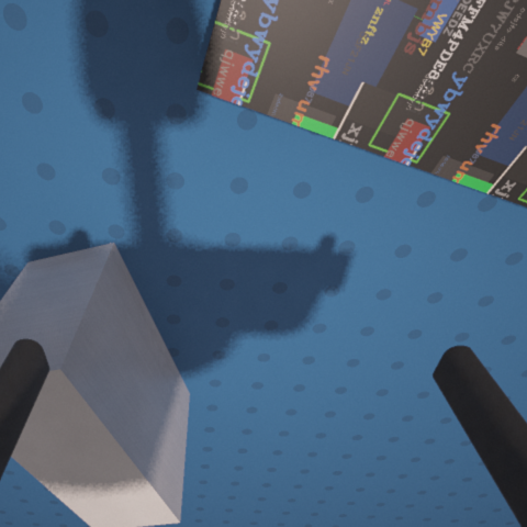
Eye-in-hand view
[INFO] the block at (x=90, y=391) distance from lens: 14.8 cm
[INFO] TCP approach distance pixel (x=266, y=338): 10.1 cm
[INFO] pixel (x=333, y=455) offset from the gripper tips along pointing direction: 10.3 cm
